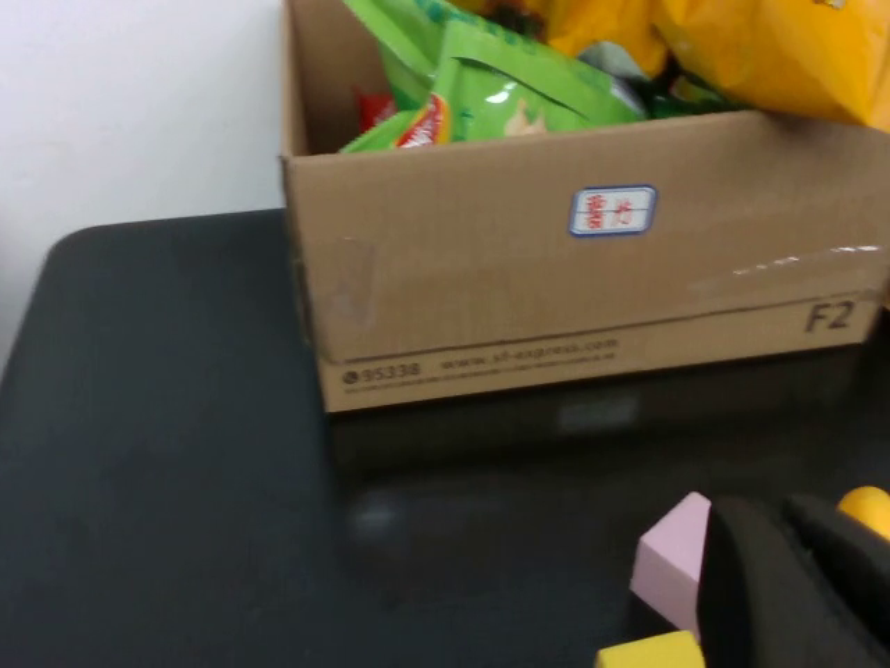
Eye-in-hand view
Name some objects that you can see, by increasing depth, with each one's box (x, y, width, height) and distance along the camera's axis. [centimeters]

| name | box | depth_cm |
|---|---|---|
| yellow snack bag | [654, 0, 236, 131] | 33.8 |
| pink block | [630, 493, 81, 146] | 34.3 |
| green snack bag | [341, 111, 75, 42] | 36.2 |
| green snack bag | [395, 21, 250, 127] | 37.6 |
| cardboard box | [282, 0, 608, 412] | 39.8 |
| green snack bag | [345, 0, 143, 110] | 39.8 |
| green snack bag | [651, 74, 93, 46] | 42.6 |

